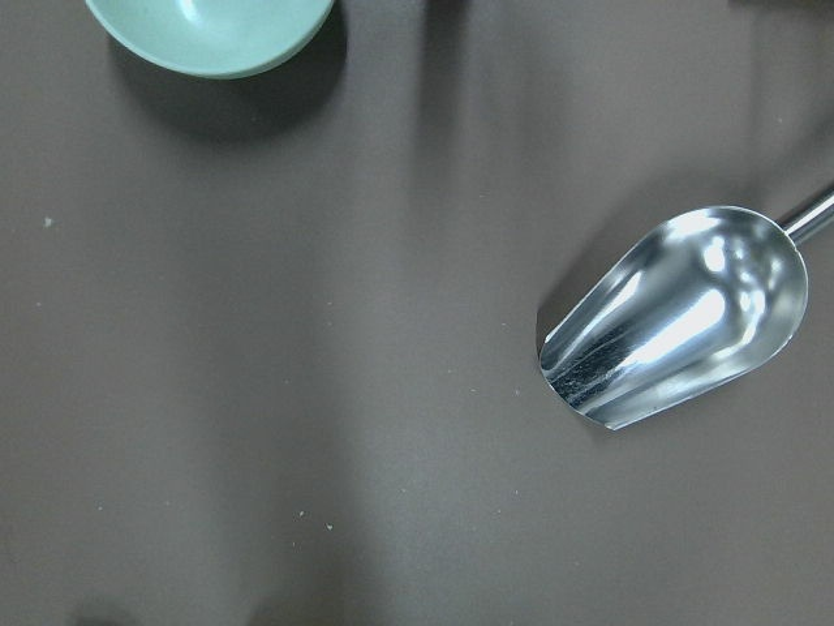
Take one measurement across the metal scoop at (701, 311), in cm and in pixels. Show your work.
Real size ≈ 10.1 cm
Edge pixels: (662, 222), (732, 380)
Size in the image = √((732 - 662)² + (380 - 222)²) = 173 px
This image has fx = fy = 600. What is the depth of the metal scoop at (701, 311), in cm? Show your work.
Distance from the camera = focal length · real size / size in the image = 600 · 10.1 / 173 = 35.0 cm
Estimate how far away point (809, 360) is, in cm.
37.5
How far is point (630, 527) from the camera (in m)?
0.383
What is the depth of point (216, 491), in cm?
37.3
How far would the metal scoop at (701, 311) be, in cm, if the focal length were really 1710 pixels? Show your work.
Distance from the camera = focal length · real size / size in the image = 1710 · 10.1 / 173 = 99.8 cm
